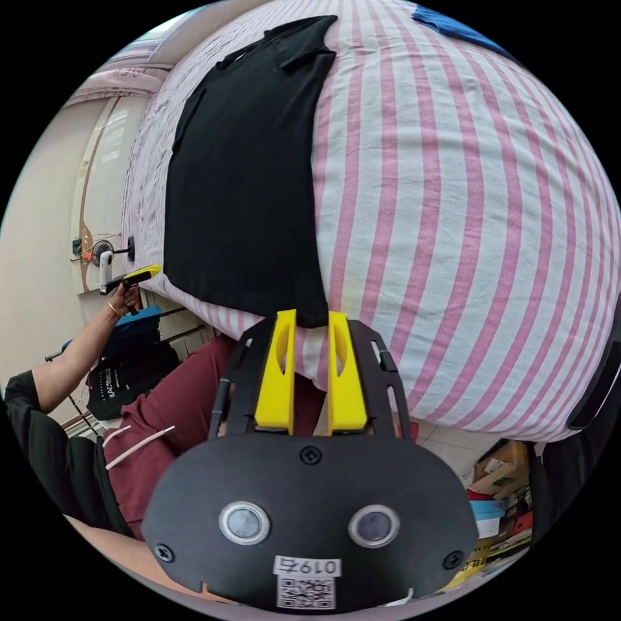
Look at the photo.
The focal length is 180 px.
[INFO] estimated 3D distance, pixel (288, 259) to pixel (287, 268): 1.2 centimeters
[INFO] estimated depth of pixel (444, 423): 18.0 centimeters
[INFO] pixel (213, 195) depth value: 28.1 centimeters
